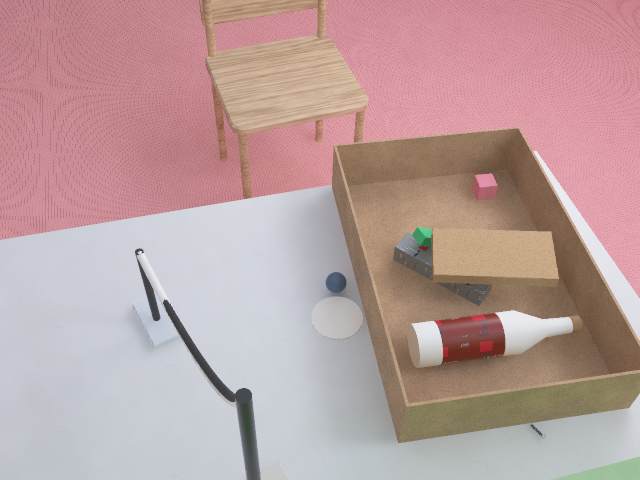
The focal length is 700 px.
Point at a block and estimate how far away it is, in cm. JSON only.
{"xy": [484, 186], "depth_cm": 146.9}
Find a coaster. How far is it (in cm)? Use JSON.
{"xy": [337, 318], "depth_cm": 128.3}
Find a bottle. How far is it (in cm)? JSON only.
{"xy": [482, 336], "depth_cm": 117.9}
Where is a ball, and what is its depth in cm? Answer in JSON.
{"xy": [336, 282], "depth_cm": 129.9}
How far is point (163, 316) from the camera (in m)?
1.26
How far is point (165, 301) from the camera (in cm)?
107.9
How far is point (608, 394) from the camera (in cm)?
112.4
